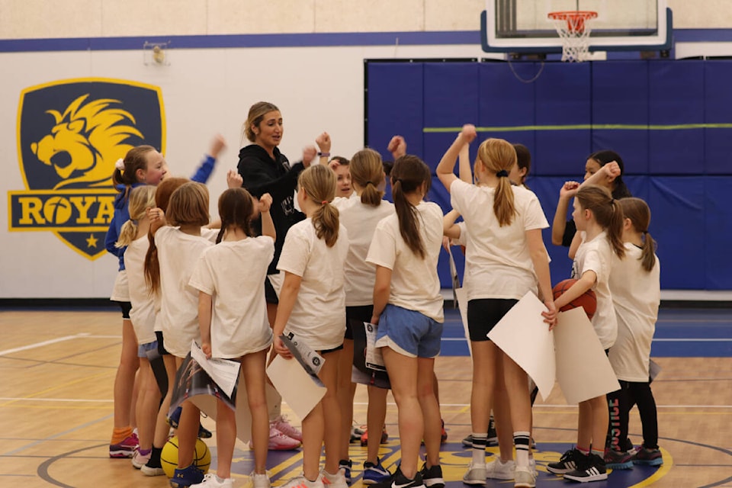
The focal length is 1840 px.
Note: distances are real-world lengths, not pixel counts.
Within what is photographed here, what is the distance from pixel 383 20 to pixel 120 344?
8.82 m

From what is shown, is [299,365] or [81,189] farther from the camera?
[81,189]

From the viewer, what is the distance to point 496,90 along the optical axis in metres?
25.8

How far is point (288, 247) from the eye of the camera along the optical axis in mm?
8906

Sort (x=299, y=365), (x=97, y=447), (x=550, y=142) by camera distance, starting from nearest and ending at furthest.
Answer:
1. (x=299, y=365)
2. (x=97, y=447)
3. (x=550, y=142)

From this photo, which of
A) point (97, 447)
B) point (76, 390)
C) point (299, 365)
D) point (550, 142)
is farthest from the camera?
point (550, 142)

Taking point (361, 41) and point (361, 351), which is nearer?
point (361, 351)

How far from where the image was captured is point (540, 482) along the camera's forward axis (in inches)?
379

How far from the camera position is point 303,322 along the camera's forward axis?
903cm

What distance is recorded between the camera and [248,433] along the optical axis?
9.66 meters

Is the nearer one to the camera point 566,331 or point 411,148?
point 566,331

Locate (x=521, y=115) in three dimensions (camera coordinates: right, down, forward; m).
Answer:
(2.17, -1.79, 25.75)

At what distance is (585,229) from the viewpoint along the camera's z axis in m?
10.1

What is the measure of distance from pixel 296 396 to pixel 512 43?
51.0ft

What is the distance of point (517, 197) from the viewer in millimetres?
9258

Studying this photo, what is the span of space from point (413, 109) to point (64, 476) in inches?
655

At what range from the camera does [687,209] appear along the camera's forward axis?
2555cm

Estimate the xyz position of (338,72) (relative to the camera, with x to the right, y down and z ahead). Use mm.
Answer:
(-396, -2503, 26953)

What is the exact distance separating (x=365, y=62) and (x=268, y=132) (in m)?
16.5

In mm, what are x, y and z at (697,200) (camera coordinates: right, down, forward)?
(4583, -606, 25500)

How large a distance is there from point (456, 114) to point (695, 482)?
55.3 ft

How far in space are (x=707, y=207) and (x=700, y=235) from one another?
403 mm

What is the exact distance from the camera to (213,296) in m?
9.10
